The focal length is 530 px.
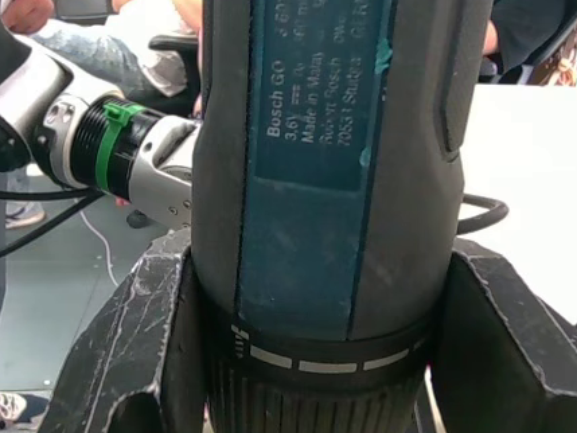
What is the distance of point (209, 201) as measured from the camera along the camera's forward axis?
0.069 meters

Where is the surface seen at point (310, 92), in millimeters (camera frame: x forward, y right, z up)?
(60, 3, 14)

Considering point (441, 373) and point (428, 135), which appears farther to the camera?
point (441, 373)

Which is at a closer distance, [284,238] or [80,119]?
[284,238]

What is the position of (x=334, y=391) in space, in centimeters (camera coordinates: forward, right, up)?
(7.5, 0.6, -2.4)

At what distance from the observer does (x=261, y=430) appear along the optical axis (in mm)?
82

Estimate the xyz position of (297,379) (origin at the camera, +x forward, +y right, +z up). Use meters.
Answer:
(0.074, 0.001, -0.022)

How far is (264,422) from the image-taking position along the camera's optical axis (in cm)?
8.1

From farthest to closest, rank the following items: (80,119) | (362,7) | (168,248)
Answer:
(80,119)
(168,248)
(362,7)

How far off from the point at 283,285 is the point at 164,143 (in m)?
0.217

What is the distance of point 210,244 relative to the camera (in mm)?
71

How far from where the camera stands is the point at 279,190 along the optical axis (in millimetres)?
64

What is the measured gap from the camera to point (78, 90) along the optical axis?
11.26 inches

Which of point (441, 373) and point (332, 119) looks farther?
point (441, 373)

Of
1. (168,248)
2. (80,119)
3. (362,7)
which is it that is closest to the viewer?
(362,7)

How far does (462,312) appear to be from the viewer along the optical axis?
0.074 metres

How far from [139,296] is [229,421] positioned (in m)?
0.030

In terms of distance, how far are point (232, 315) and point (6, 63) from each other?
27.1cm

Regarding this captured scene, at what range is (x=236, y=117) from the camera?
0.207 feet

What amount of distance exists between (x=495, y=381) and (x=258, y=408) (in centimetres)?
3.3

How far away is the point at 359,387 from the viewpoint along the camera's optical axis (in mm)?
76

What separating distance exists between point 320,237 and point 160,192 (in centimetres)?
21.5
